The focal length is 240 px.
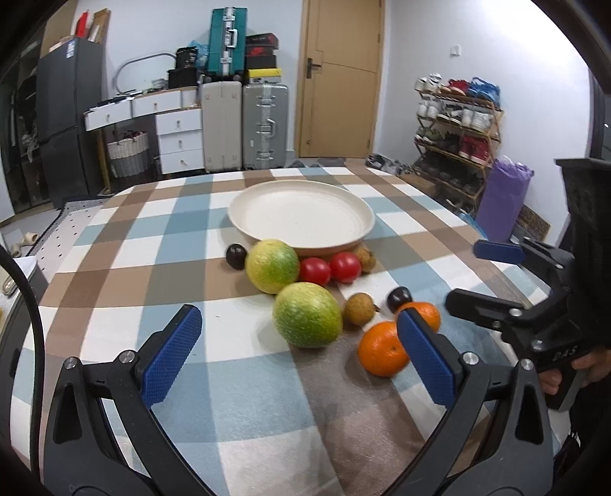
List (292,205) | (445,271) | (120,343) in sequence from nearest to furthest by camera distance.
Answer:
1. (120,343)
2. (445,271)
3. (292,205)

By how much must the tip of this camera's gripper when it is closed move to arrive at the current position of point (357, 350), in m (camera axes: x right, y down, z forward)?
(0.050, 0.059, 0.049)

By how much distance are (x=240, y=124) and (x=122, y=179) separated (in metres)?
1.20

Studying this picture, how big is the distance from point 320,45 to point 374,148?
4.605 ft

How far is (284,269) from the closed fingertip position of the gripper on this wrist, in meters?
0.09

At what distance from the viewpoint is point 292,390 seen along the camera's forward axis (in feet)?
0.52

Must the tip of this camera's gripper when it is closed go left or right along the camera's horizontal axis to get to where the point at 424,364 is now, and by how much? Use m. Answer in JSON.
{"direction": "right", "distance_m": 0.049}

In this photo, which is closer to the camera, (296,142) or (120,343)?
(120,343)

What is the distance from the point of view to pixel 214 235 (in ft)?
1.10

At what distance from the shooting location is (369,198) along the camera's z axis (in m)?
0.48

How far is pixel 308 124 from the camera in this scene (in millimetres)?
2321

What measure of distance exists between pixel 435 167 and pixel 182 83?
2210 millimetres

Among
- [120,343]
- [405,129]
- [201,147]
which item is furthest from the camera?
[405,129]

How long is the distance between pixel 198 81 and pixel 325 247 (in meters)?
1.95

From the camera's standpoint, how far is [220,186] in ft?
1.63

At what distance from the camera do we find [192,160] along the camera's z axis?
1.75m

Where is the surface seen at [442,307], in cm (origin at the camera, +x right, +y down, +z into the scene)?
(16.7, 7.9, 23.0)

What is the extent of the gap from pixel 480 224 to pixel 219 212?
1720mm

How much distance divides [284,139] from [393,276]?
173.2cm

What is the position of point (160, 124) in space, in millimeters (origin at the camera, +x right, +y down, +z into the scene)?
(-1137, -939, 1509)

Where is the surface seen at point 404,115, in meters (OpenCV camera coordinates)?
(1.125, -1.328, 2.076)

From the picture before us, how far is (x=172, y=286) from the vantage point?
242 millimetres

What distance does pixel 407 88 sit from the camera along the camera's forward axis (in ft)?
6.32

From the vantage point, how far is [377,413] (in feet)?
0.46

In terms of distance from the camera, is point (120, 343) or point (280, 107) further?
point (280, 107)

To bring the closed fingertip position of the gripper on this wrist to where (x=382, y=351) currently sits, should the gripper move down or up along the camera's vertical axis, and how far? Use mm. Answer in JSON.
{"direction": "down", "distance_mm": 53}
